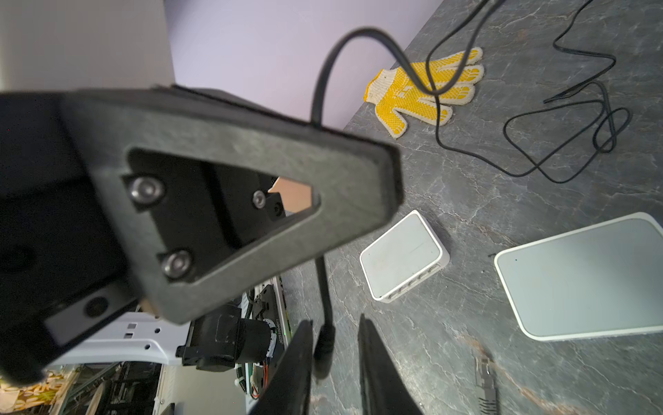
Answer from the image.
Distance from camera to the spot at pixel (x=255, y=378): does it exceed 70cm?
nope
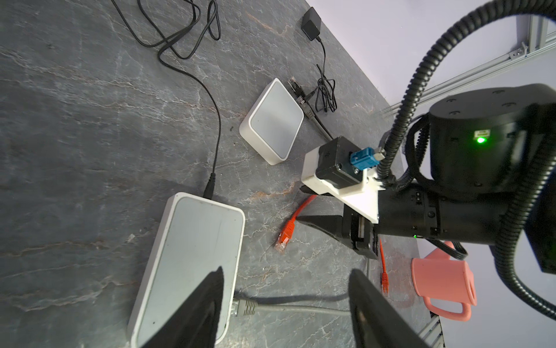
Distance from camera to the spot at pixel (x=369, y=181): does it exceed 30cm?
nope
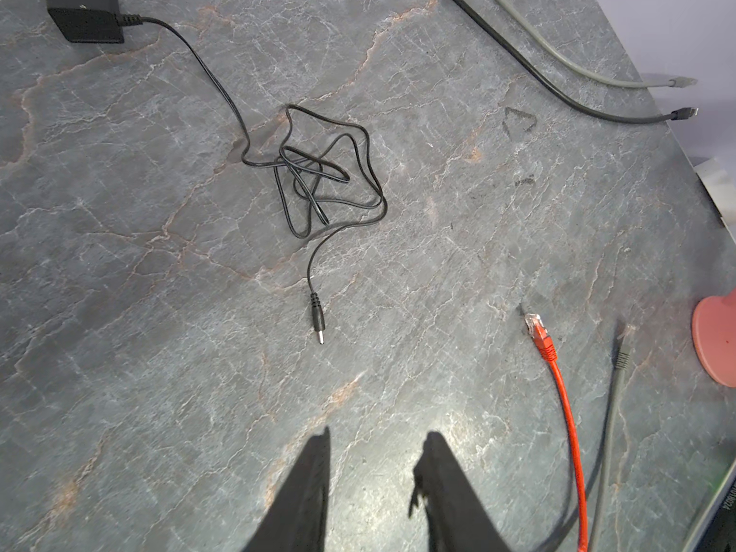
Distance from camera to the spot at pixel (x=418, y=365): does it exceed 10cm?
yep
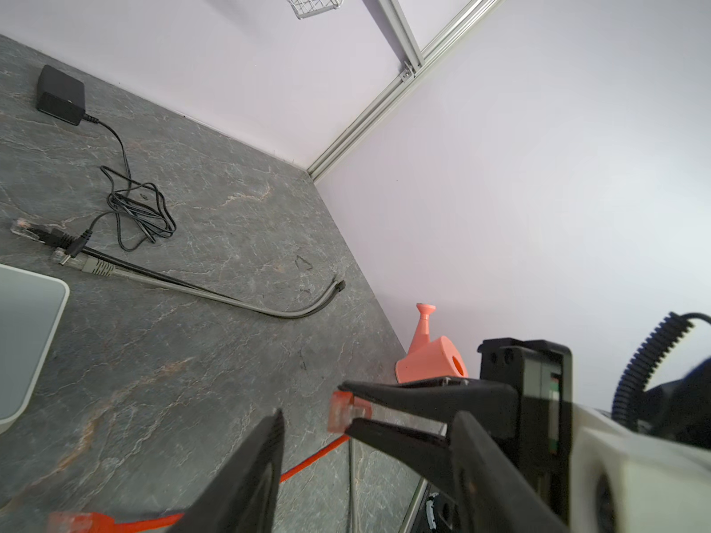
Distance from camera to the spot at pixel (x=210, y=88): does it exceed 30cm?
yep
